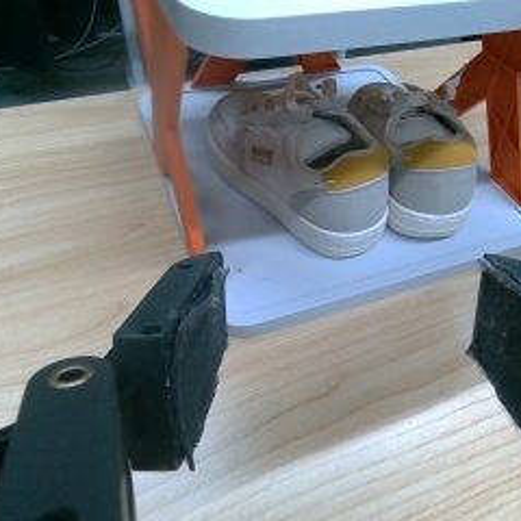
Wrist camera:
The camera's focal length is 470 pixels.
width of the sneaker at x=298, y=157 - 82 mm
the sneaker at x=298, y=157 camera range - 273 mm
